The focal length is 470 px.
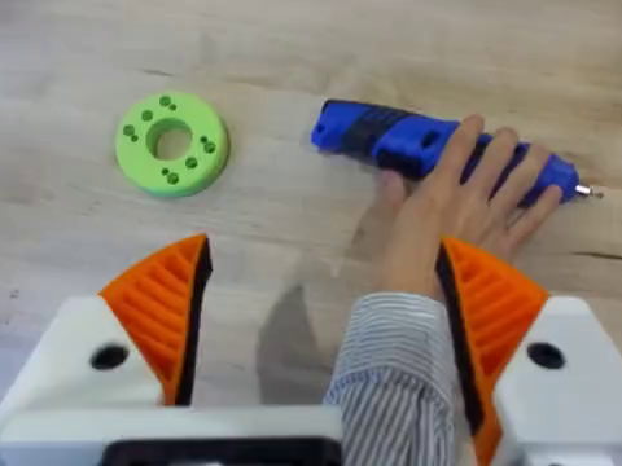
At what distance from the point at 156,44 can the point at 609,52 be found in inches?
15.43

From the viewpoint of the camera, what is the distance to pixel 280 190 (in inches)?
15.90

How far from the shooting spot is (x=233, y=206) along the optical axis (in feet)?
1.317

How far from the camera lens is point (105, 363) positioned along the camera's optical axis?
121mm

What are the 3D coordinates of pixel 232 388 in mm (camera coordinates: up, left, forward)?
(-140, 70, 426)

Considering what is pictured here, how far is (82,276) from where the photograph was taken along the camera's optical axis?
15.62 inches

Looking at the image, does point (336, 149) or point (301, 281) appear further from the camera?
point (301, 281)

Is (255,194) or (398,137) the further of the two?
(255,194)

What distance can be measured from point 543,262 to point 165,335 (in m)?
0.401

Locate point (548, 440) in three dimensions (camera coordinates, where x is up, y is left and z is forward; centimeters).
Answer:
(-4.2, -4.8, 9.6)

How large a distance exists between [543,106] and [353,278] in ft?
0.751

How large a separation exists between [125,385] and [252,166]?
302 mm

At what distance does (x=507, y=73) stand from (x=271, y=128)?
0.211 meters

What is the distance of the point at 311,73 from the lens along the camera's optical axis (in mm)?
392

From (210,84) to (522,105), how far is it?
0.889ft

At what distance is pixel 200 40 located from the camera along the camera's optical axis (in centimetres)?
38.0

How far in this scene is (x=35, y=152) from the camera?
1.243 ft

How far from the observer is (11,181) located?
380 mm

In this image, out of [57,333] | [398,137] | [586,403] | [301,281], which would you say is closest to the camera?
[586,403]

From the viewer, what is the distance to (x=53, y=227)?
1.275 feet

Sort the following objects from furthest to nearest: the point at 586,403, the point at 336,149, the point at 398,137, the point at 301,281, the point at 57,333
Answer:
the point at 301,281, the point at 336,149, the point at 398,137, the point at 57,333, the point at 586,403

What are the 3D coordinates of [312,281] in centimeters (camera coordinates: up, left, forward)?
(-4.3, -0.2, 41.9)

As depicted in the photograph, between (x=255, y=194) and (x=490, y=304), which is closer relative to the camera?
(x=490, y=304)
